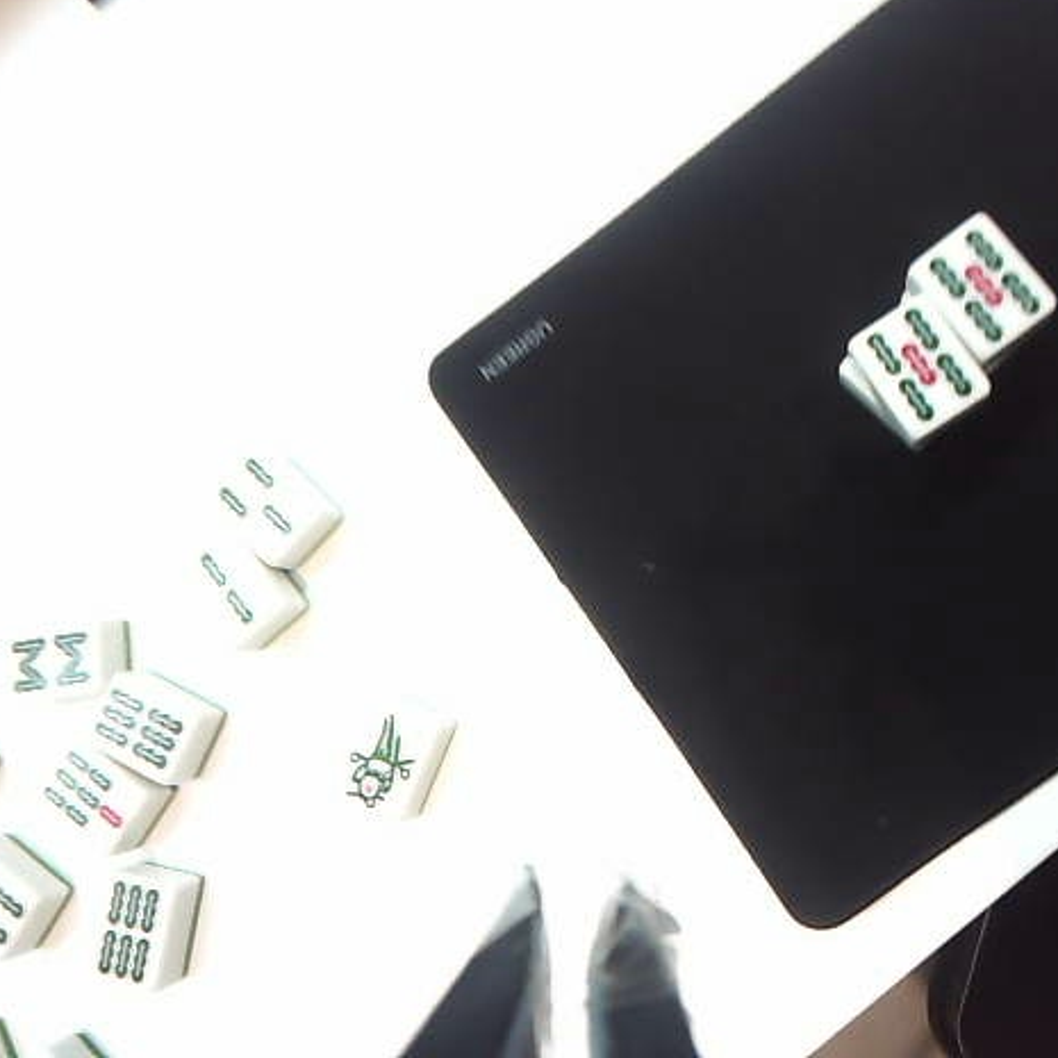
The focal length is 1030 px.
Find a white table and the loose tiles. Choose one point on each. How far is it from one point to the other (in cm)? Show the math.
White table: at (269, 237), depth ≈ 47.5 cm
Loose tiles: at (133, 740), depth ≈ 43.6 cm
Gap across the image ≈ 22.6 cm
Depth gap = 47.5 - 43.6 = 3.9 cm
Distance = sqrt(gap across the image^2 + depth gap^2) = sqrt(22.6^2 + 3.9^2) = 22.9 cm
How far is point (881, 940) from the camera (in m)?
0.395
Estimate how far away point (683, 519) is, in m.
0.423
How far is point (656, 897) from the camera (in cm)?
41.1
